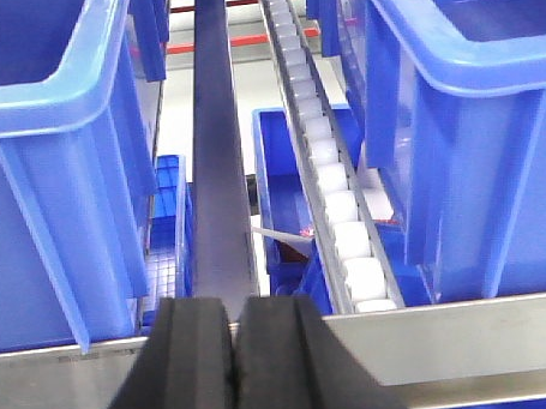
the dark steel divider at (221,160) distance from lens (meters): 0.44
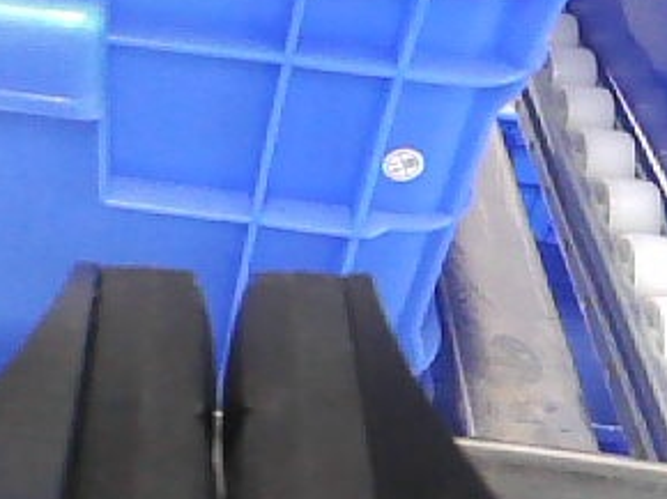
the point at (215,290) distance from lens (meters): 0.32
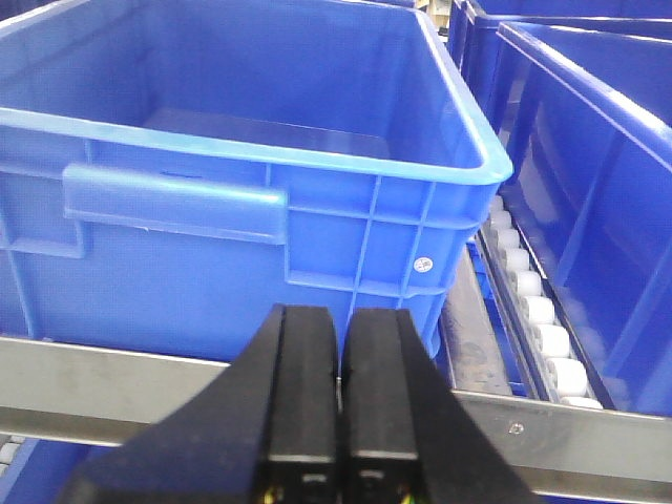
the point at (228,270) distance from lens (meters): 0.29
